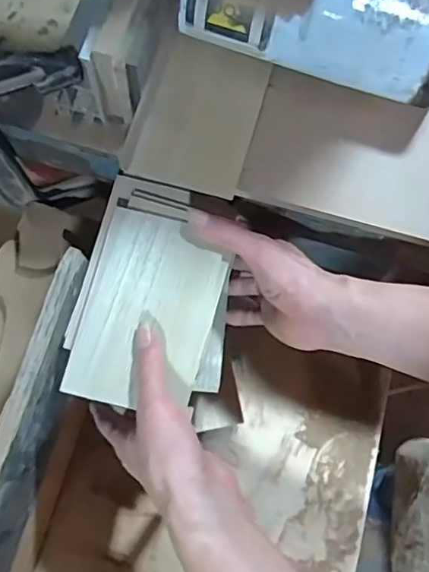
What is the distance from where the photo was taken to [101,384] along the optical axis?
0.43 m

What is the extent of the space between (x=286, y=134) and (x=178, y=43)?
126 millimetres

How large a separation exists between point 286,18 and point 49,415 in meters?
0.39

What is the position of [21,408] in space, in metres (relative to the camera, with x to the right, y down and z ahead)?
(-0.146, 0.092, 0.420)

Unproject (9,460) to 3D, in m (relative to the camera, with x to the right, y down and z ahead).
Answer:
(-0.158, 0.134, 0.428)

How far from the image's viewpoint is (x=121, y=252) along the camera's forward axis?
460 millimetres

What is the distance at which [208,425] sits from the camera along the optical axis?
0.56 m

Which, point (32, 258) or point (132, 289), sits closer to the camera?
point (132, 289)

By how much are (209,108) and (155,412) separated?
0.940 ft

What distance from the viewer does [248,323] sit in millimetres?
582

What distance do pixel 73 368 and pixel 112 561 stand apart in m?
0.30

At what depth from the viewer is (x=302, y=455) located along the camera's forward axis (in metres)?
0.65

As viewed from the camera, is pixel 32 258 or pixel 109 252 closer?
pixel 109 252

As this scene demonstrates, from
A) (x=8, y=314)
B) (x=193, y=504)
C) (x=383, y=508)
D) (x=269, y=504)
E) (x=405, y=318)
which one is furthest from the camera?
(x=383, y=508)

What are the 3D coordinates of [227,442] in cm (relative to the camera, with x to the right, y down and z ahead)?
(1.5, 18.0, 64.8)

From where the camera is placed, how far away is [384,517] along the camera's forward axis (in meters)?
1.11

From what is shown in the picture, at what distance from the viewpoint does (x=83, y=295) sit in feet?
1.51

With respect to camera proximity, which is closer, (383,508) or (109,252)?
(109,252)

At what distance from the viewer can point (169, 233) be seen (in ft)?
1.54

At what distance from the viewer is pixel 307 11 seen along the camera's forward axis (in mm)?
443

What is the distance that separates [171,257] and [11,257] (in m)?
0.21

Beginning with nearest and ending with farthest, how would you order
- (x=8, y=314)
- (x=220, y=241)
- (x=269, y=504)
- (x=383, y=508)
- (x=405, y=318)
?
1. (x=405, y=318)
2. (x=220, y=241)
3. (x=8, y=314)
4. (x=269, y=504)
5. (x=383, y=508)

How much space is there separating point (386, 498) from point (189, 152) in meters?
0.85
